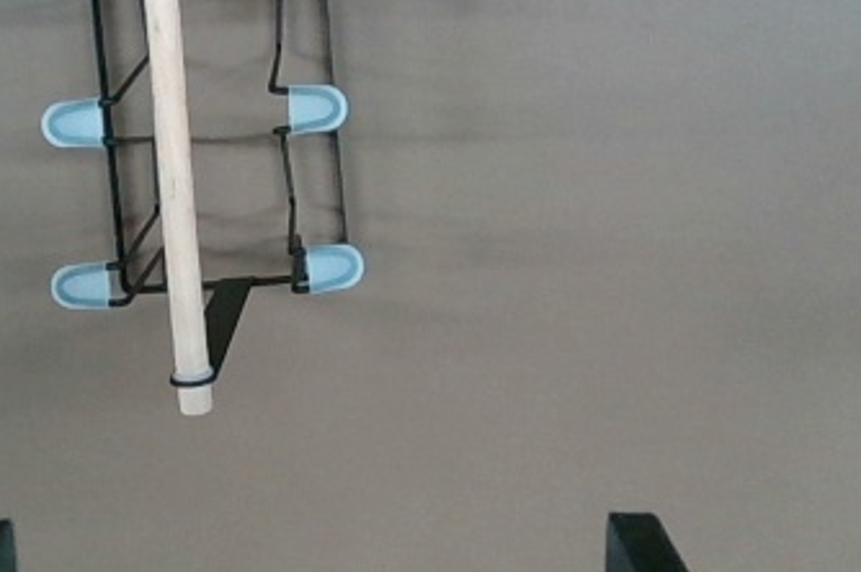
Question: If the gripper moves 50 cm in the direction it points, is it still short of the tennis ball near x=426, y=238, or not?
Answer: no tennis ball visible

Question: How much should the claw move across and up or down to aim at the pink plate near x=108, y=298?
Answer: can't see any pink plate

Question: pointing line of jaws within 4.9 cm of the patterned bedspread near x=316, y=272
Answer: not in frame

